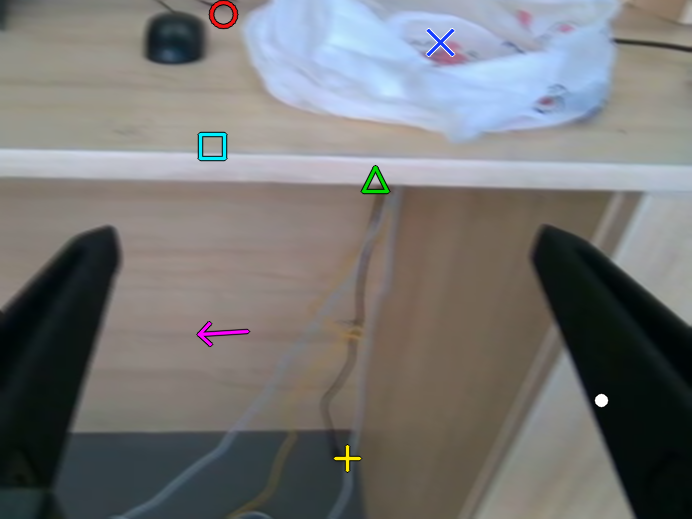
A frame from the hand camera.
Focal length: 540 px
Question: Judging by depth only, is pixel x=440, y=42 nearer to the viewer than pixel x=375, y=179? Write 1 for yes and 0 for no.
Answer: 0

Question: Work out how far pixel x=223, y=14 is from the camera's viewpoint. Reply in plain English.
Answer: Its depth is about 56.3 centimetres.

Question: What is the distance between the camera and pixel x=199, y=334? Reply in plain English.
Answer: It's roughly 99.0 centimetres from the lens.

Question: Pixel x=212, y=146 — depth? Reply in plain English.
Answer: Its depth is about 31.8 centimetres.

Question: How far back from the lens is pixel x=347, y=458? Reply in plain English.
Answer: Roughly 113.4 centimetres from the viewpoint.

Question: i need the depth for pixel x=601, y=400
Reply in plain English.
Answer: That's 10.8 centimetres.

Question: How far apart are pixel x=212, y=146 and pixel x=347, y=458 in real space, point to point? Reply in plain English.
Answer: About 95.7 centimetres, straight-line.

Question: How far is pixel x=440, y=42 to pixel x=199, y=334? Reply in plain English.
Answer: Looks like 70.3 centimetres.

